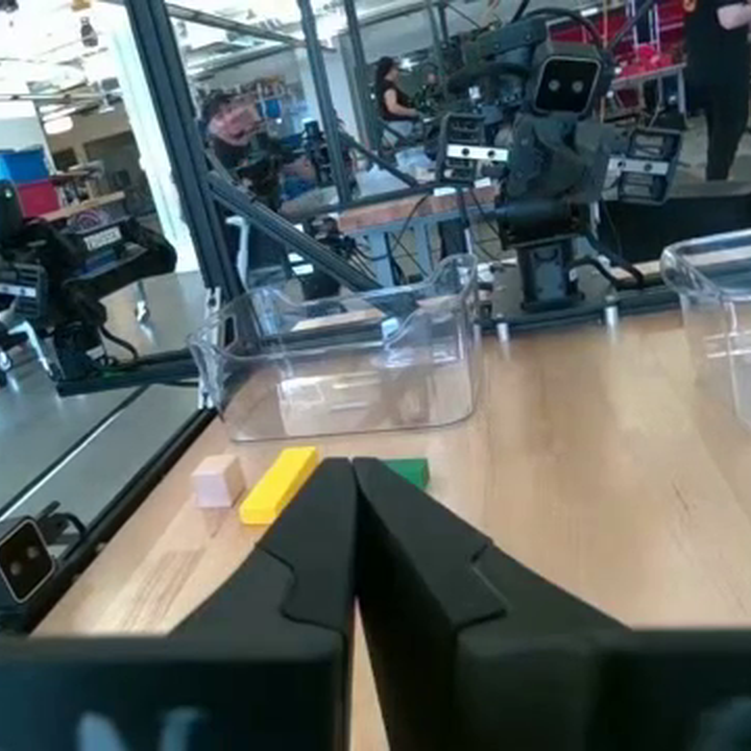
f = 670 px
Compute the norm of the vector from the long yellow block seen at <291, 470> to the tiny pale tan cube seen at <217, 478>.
approx. 55 millimetres
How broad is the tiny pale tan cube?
approx. 41 millimetres
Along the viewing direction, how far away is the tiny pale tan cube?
approx. 501 millimetres
